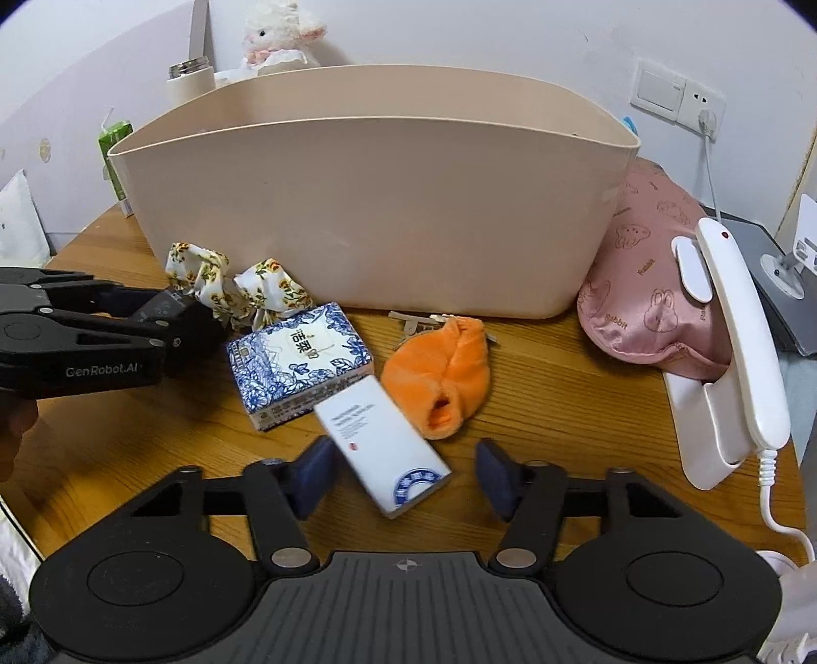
1. If the robot must push one through a tight opening, which is the riskier choice, the beige plastic bin seen at x=378, y=205 or the orange pouch?
the beige plastic bin
2. Sliding the camera sideways to get the floral scrunchie out of the shot quickest, which way should it move, right or left?
right
3. If a person has spotted the orange pouch, is looking rightward in the picture the right advice for finding the floral scrunchie?
no
4. To wedge a folded napkin into the gap between the orange pouch and the blue-and-white tissue pack, which side of the blue-and-white tissue pack should it go against, from the camera's view: left or right?
right
5. Suppose a gap were cut just big enough for the white box seen at x=383, y=450 to drop through. Could the beige plastic bin seen at x=378, y=205 be dropped through it?
no
